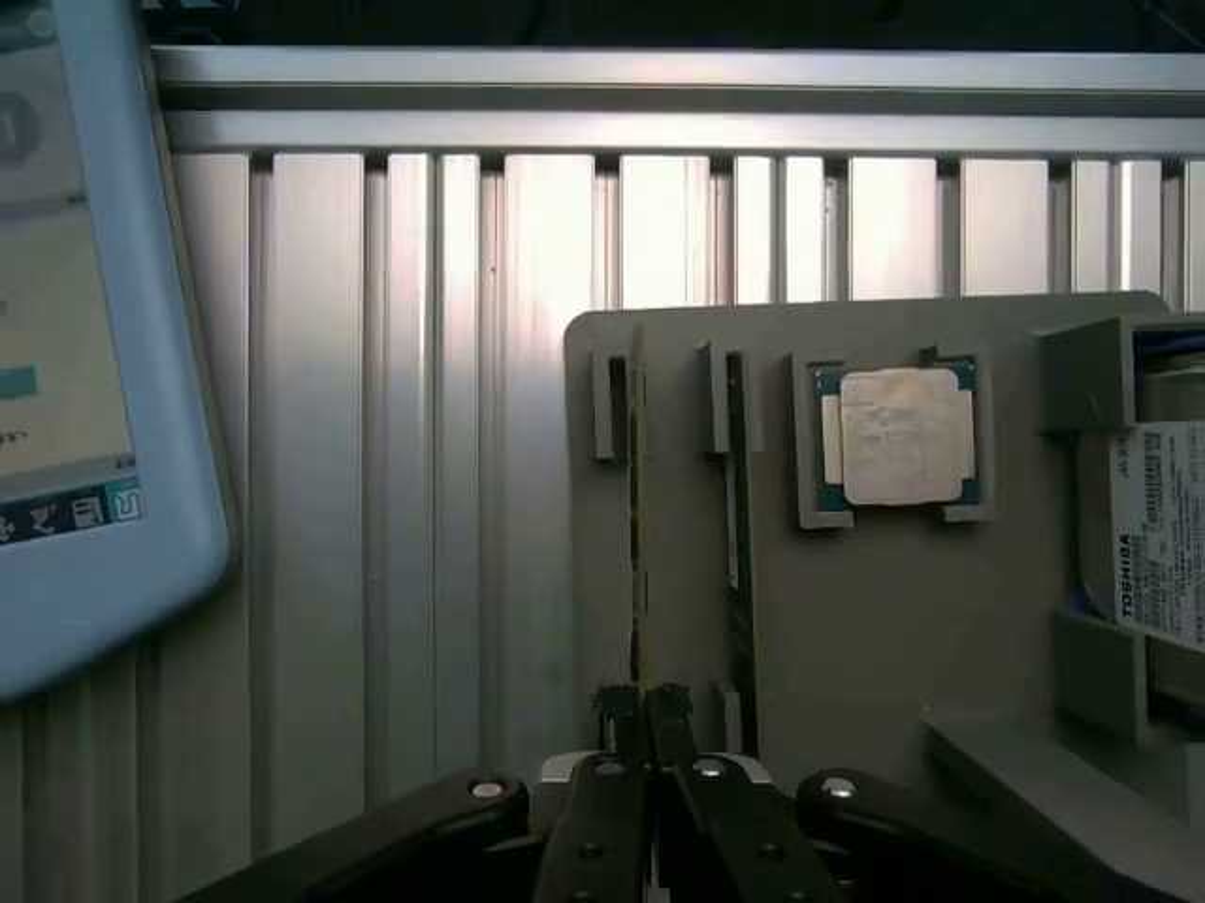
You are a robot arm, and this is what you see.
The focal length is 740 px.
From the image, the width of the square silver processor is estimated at 1.9 inches.
